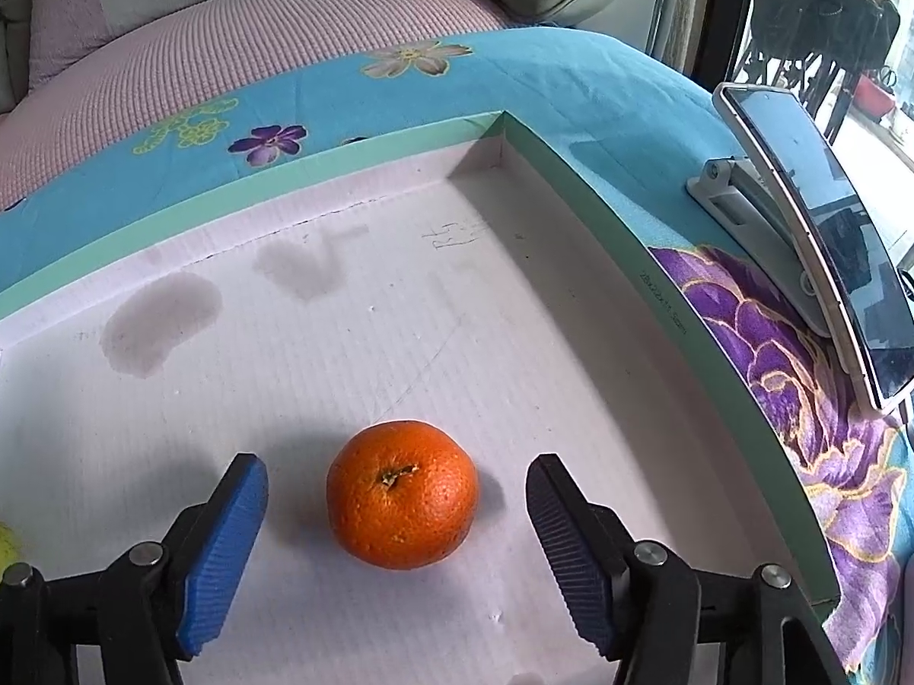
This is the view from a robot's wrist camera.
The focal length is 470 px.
Input: Does the orange at x=402, y=482 measure less than 8 centimetres from side to side?
Output: Yes.
Input: How far is the orange at x=402, y=482 to the tray at x=410, y=273? A rough figure will do.
Output: 10 centimetres.
Input: which of the tray at x=410, y=273 and the orange at x=402, y=482 does the camera see from farther away
Output: The tray.
